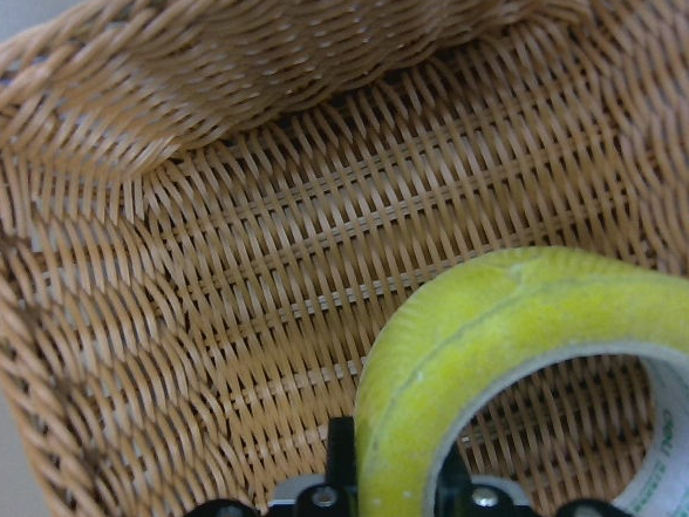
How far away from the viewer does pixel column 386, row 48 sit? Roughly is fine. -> 8in
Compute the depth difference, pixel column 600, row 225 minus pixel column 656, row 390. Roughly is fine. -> 1in
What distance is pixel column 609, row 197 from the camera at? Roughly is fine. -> 9in
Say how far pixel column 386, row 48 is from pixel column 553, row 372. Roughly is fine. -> 6in
